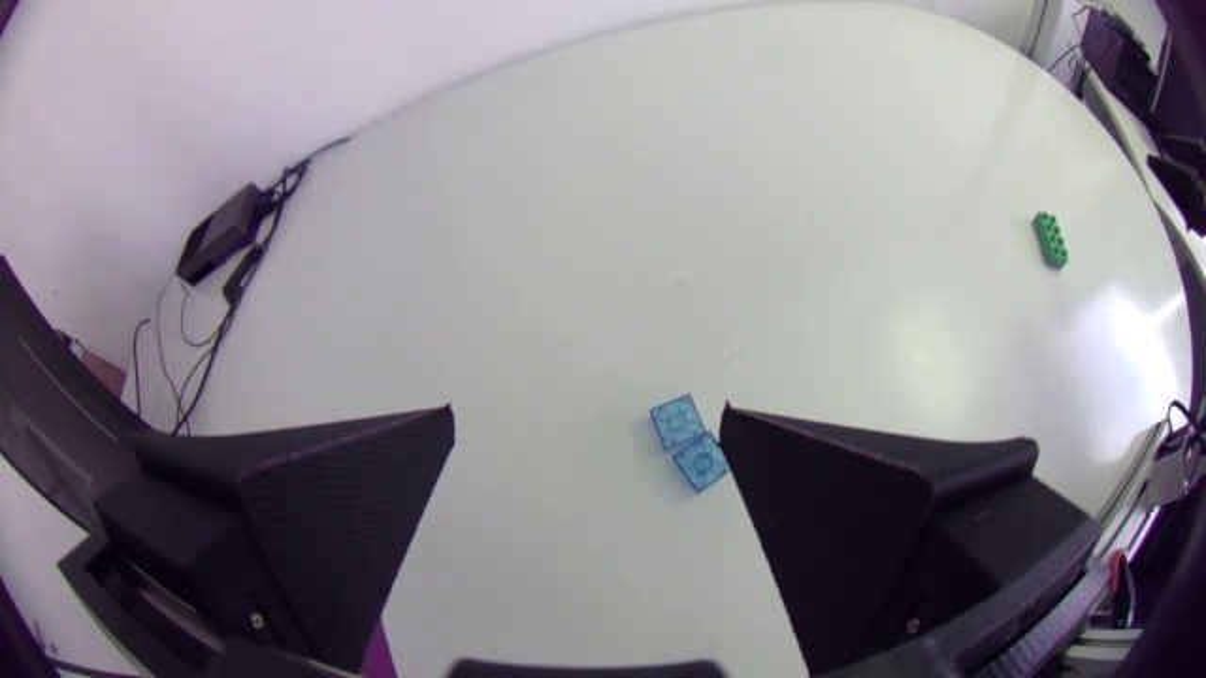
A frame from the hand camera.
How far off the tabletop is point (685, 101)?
0 inches

